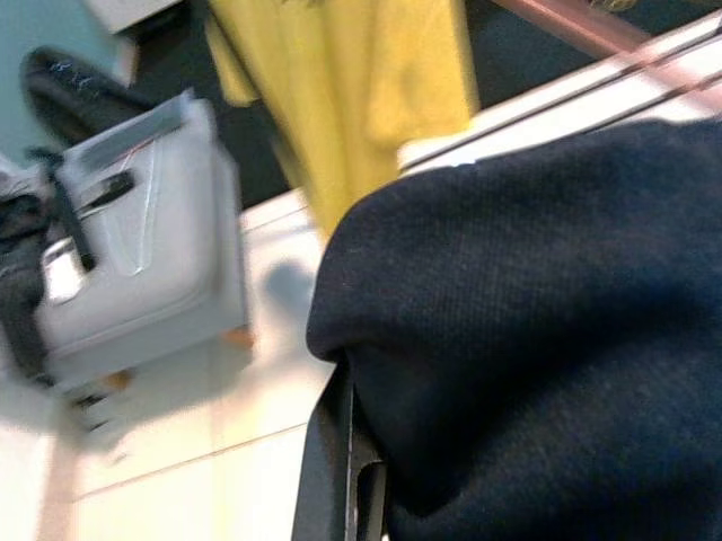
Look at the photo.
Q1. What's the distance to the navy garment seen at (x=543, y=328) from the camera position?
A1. 5.8 centimeters

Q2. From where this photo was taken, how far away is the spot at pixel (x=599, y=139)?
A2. 6.3 centimeters

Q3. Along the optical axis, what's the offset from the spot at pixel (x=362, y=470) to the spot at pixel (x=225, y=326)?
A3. 77.8 centimeters

